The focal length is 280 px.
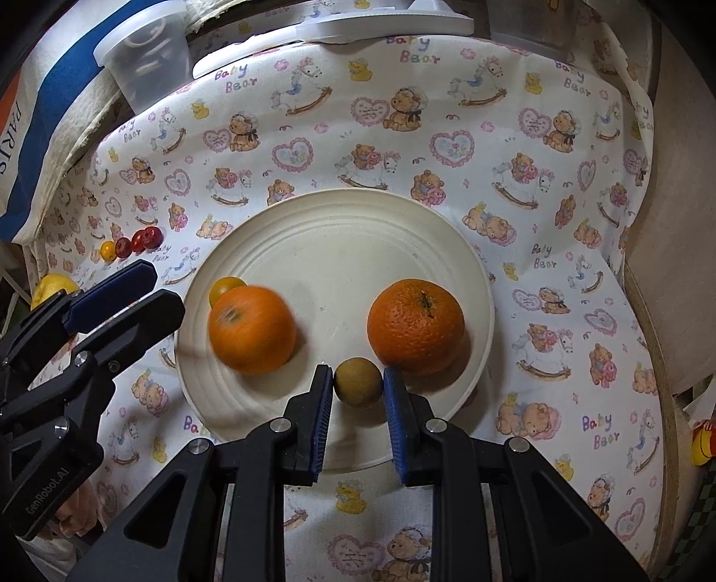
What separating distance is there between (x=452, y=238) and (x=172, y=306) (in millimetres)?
163

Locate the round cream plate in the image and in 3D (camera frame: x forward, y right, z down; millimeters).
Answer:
(340, 215), at (210, -14, -69)

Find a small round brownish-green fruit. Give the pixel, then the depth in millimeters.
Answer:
(358, 383), 120 millimeters

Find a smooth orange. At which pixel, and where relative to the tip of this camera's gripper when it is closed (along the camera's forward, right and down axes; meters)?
(252, 329), offset (-0.002, -0.053, -0.023)

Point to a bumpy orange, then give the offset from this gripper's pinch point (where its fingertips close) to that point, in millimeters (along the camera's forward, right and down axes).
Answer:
(416, 325), offset (-10, 25, -26)

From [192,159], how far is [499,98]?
270 mm

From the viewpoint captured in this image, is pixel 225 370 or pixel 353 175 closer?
pixel 225 370

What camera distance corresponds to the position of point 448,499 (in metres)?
0.050

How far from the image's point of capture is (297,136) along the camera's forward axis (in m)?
0.191

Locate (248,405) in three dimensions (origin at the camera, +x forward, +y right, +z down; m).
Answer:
(0.142, -0.064, 0.060)

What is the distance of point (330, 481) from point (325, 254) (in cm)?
14.9

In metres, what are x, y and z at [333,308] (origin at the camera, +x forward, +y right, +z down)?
(0.173, -0.015, 0.004)

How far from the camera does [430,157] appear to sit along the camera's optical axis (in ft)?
0.649

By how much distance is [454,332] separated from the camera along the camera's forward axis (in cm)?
12.0

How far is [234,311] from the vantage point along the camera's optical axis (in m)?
0.131

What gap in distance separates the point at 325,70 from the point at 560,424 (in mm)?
283

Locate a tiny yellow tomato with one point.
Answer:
(226, 287)

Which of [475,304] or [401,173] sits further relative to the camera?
[401,173]

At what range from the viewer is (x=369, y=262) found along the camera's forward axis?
7.46 inches

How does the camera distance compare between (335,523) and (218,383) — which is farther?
(218,383)

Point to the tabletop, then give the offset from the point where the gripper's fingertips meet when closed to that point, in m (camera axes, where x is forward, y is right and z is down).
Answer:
(560, 278), offset (0.076, 0.187, -0.059)

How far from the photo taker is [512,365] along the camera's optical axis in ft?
0.498

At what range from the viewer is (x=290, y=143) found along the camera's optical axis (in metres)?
0.196
